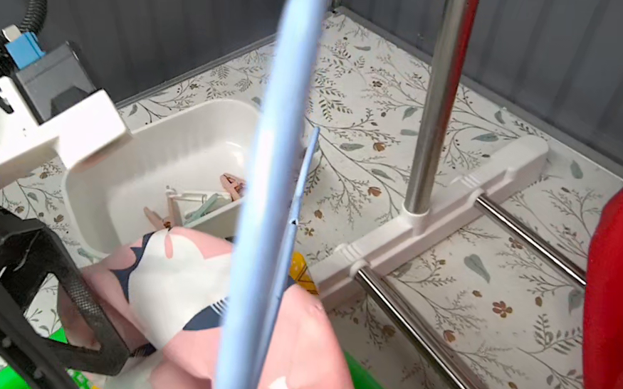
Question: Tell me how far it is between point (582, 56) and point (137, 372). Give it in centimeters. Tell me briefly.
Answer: The distance of point (582, 56) from point (137, 372) is about 61.0 centimeters.

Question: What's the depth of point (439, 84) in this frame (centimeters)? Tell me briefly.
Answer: Measured from the camera, point (439, 84) is 38.9 centimeters away.

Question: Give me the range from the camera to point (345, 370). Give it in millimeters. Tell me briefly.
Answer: Looking through the camera, point (345, 370) is about 203 millimeters away.

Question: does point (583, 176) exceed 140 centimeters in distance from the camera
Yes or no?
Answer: no

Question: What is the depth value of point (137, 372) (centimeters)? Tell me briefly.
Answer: Along the camera's viewing axis, point (137, 372) is 24.4 centimeters out.

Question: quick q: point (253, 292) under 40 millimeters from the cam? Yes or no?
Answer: no

